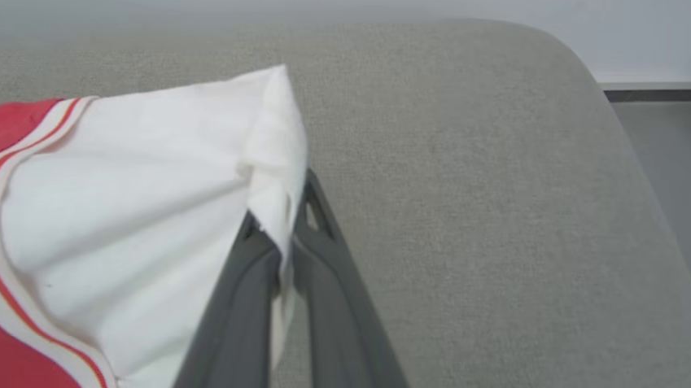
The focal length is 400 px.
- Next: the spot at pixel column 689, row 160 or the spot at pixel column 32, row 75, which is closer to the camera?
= spot at pixel column 32, row 75
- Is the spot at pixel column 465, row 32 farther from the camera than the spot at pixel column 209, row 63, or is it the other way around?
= spot at pixel column 465, row 32
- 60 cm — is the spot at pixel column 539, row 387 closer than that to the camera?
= yep
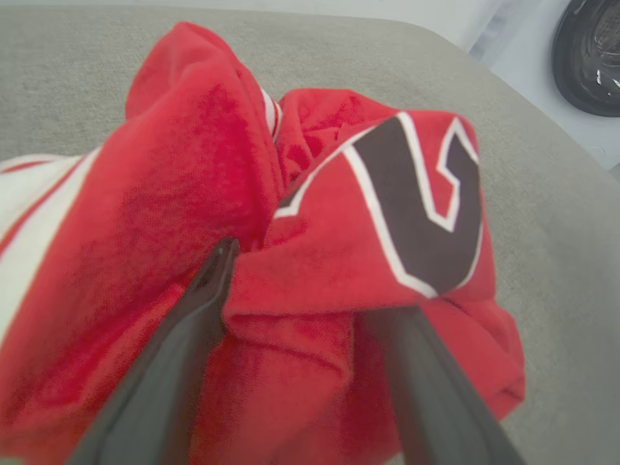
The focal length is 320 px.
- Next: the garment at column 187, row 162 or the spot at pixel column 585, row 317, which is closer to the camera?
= garment at column 187, row 162
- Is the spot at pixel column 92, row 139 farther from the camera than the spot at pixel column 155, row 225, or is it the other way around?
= spot at pixel column 92, row 139
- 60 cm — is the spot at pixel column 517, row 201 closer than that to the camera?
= yep
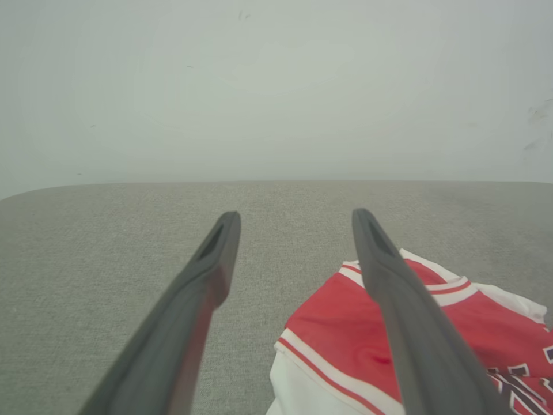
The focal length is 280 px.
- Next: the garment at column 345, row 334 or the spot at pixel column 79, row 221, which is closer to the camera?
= garment at column 345, row 334
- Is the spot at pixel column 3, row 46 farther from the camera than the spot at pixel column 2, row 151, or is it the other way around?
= spot at pixel column 2, row 151
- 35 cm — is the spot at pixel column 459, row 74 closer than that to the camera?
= nope
